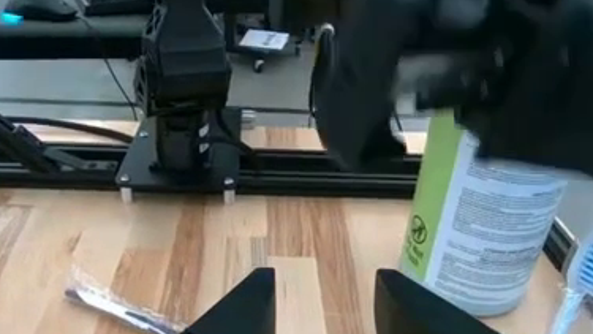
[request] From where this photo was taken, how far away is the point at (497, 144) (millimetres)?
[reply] 173 mm
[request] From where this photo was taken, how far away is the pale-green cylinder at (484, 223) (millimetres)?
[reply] 370 mm
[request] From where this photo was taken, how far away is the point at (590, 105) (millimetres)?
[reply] 158 mm
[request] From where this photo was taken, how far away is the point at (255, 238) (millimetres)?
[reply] 482 mm
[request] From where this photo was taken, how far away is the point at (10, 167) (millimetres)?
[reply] 525 mm
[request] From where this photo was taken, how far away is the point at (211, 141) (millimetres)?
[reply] 542 mm
